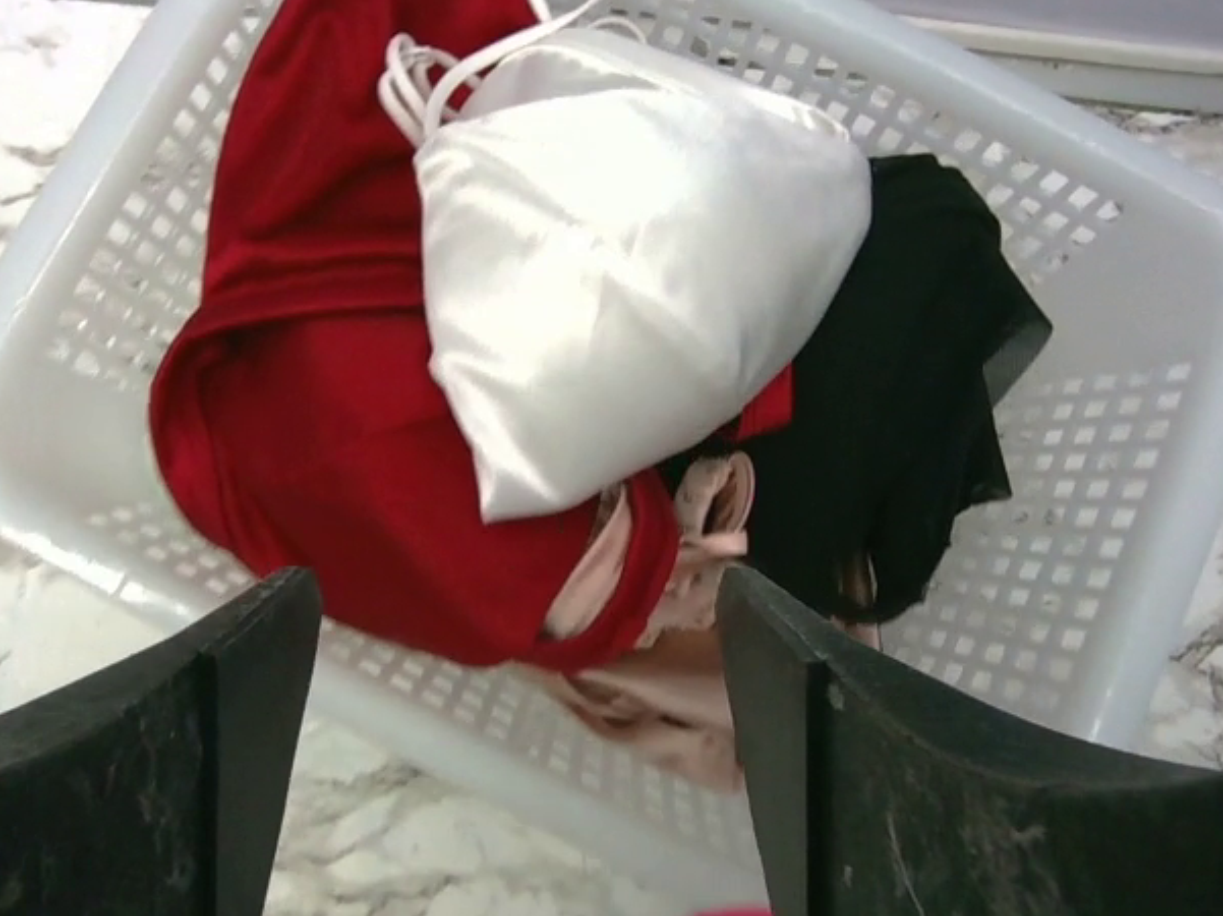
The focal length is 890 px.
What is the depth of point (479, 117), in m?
0.255
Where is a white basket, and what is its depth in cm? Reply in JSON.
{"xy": [1171, 245], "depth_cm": 27.9}
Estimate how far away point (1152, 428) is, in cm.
27.8
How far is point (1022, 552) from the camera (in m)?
0.302
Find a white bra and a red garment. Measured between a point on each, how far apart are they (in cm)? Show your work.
White bra: pixel (621, 245), depth ≈ 21.9 cm
Red garment: pixel (318, 446), depth ≈ 23.8 cm
Difference in the image plane ≈ 9.4 cm
Depth difference = 23.8 - 21.9 = 1.9 cm
Straight-line distance = √(difference in the image plane² + depth difference²) = √(9.4² + 1.9²) = 9.6 cm
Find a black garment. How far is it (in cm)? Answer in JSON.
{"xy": [906, 387], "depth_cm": 25.1}
